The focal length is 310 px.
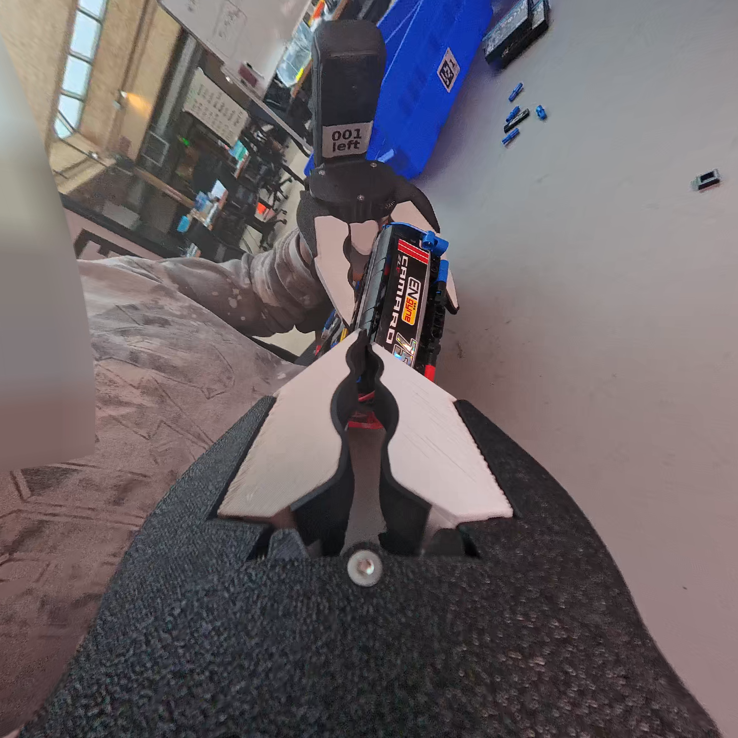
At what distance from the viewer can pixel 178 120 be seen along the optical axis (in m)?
4.77

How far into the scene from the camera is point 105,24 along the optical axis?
4141mm

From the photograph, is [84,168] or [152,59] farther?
[84,168]

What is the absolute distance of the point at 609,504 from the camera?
147 mm

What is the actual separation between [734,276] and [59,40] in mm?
6228

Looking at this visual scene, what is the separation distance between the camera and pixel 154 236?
14.636 ft

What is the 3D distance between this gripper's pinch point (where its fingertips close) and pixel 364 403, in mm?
33

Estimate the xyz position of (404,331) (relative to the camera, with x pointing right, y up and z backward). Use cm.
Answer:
(1.9, 2.0, -16.3)

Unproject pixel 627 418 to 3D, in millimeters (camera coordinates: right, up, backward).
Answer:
(129, -25, -155)

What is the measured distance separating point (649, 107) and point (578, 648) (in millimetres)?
316

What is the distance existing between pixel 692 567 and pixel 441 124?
0.51 meters

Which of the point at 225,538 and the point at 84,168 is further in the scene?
the point at 84,168

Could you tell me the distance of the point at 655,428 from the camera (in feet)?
0.48

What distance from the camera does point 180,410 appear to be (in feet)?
0.88

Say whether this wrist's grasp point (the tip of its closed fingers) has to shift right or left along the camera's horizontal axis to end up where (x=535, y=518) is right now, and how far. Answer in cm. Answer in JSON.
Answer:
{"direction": "right", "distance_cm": 3.4}

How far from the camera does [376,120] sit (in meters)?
0.36

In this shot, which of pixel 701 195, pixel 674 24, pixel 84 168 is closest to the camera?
pixel 701 195

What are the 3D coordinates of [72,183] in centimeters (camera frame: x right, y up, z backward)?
(-445.9, 279.1, -464.9)

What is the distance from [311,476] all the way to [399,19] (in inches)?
28.82

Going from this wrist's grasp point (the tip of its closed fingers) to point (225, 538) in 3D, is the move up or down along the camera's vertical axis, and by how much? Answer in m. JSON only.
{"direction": "down", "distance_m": 0.047}

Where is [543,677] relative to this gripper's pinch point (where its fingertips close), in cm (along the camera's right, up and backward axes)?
(2.3, -5.5, 11.2)

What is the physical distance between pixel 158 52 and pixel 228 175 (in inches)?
89.10

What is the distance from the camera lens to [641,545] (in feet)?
0.44

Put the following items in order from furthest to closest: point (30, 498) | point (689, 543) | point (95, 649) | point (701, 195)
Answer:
1. point (30, 498)
2. point (701, 195)
3. point (689, 543)
4. point (95, 649)

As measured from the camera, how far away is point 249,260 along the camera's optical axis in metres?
0.47

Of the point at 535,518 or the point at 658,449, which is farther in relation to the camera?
the point at 658,449

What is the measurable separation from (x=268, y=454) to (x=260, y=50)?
2.65 metres
